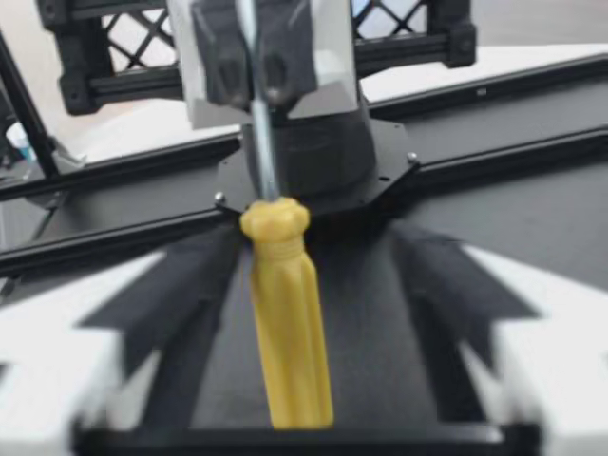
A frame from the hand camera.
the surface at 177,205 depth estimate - 65.9 centimeters
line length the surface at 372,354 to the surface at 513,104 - 42.8 centimeters
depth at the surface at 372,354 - 41.6 centimeters
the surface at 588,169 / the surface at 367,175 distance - 20.6 centimeters
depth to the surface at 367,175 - 57.9 centimeters
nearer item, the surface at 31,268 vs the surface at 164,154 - The surface at 31,268
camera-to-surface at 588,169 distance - 56.4 centimeters
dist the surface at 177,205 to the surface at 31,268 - 15.9 centimeters
